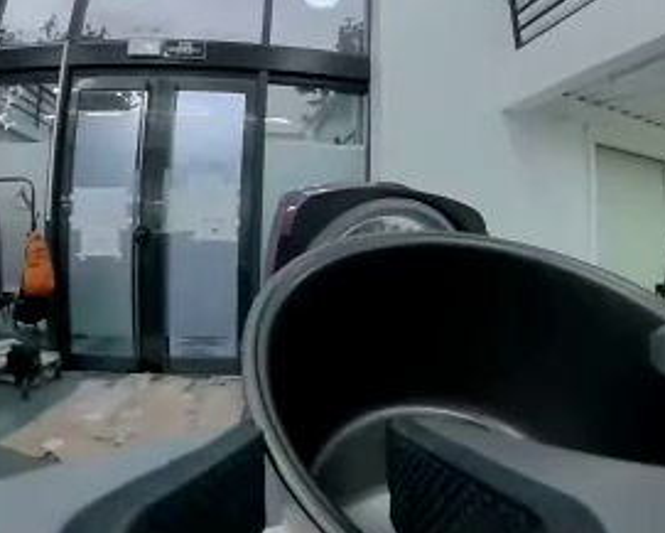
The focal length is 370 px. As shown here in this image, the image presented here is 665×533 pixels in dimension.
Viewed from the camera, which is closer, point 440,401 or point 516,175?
point 440,401

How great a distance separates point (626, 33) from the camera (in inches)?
65.68

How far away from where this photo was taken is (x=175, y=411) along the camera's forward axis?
2.221 metres

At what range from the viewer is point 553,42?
2.274 metres

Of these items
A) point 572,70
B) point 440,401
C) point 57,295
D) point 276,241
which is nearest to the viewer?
point 440,401

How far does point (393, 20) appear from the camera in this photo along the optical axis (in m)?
2.741

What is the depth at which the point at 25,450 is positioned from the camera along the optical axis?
1510 mm

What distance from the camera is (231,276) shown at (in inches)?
115.03

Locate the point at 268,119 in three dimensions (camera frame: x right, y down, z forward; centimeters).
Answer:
(-52.6, -121.6, 288.6)

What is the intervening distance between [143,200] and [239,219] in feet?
2.573

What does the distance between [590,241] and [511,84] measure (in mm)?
1783

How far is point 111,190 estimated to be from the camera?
263.7cm

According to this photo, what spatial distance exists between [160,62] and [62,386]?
262.9 cm

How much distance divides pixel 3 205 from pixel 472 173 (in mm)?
3857

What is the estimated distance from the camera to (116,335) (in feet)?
8.997

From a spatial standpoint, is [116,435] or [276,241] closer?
[276,241]

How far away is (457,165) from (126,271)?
9.331 ft

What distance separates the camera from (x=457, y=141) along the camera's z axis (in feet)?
9.619

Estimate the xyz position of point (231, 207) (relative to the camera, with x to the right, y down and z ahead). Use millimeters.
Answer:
(-805, -468, 2870)

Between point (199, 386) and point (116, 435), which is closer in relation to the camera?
point (116, 435)

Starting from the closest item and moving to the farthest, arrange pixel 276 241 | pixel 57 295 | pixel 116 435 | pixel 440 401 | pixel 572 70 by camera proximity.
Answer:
pixel 440 401, pixel 276 241, pixel 116 435, pixel 572 70, pixel 57 295

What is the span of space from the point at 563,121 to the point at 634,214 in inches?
60.61

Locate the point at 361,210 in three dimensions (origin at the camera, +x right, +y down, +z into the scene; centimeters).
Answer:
(2.6, -4.9, 31.9)
